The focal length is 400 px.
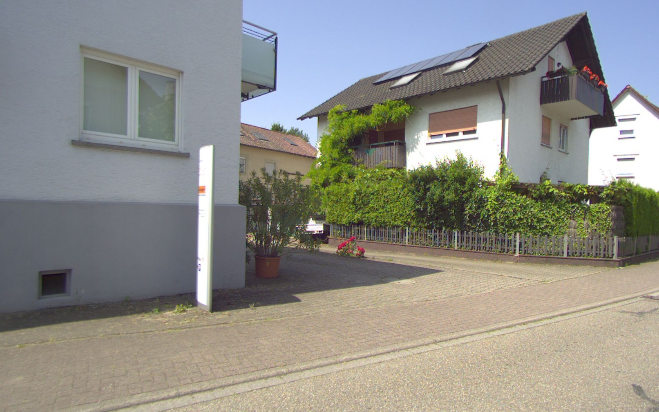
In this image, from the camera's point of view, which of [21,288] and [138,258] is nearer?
[21,288]

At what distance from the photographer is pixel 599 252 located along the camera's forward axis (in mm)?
12475

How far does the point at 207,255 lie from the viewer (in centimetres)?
578

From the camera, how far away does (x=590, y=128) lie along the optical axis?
27.5 m

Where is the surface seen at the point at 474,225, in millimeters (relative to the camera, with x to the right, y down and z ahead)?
(5097, 671, 13995)

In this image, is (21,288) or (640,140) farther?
(640,140)

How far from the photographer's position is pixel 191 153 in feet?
22.9

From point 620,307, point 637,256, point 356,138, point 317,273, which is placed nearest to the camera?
point 620,307

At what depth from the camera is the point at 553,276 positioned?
9646 mm

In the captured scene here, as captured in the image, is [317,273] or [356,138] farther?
[356,138]

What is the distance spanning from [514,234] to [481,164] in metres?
2.80

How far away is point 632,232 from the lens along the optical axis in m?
13.7

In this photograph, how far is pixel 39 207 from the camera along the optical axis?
5465 millimetres

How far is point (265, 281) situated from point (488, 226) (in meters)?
8.76

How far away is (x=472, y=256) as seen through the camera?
13.5 m

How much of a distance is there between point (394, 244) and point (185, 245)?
35.4ft

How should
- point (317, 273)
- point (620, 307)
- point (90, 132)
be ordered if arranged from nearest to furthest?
point (90, 132), point (620, 307), point (317, 273)

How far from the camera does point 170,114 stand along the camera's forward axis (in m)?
6.84

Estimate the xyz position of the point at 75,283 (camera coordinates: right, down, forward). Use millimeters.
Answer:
(-3585, 1061, 5797)

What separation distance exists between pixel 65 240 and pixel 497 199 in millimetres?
12083

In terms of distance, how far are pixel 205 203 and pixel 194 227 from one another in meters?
1.33

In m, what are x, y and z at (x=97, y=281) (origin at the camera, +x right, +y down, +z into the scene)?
(-3.37, 1.05, 5.95)

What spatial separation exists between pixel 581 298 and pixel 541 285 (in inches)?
52.9
